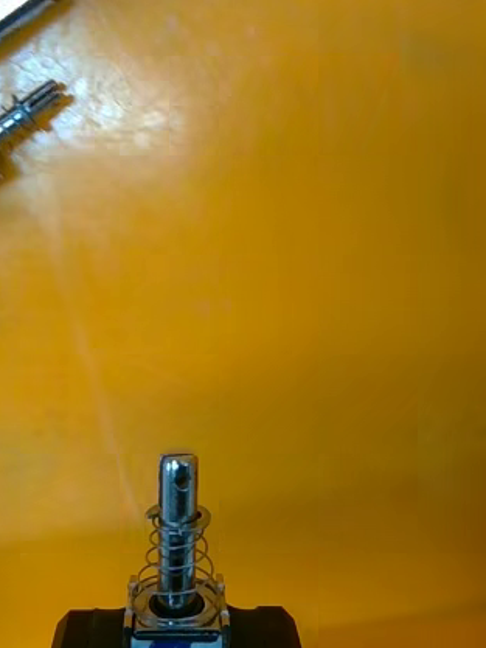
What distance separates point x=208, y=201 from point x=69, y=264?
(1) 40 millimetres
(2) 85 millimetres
1

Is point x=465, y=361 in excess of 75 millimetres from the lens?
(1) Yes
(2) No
1

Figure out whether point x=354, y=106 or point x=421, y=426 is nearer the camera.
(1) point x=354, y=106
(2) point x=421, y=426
1

